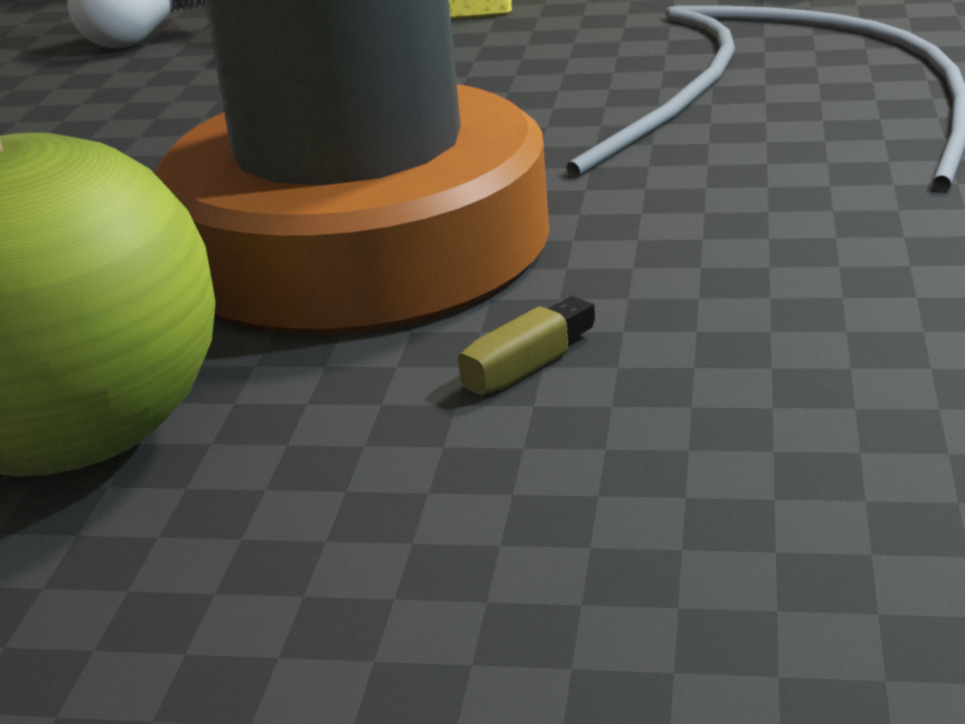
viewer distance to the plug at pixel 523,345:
37.1 centimeters
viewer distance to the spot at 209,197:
40.5 centimeters
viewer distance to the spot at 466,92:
46.1 centimeters
